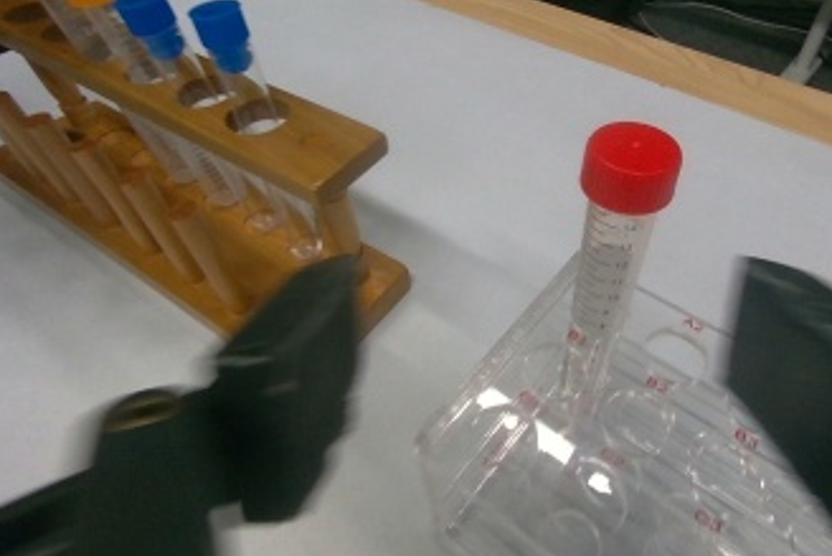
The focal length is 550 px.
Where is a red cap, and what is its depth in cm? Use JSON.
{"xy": [632, 158], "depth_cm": 11.6}
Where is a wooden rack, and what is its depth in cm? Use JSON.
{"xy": [214, 262], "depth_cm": 20.3}
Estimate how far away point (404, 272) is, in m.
0.242
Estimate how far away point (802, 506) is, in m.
0.126
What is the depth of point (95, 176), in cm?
21.4
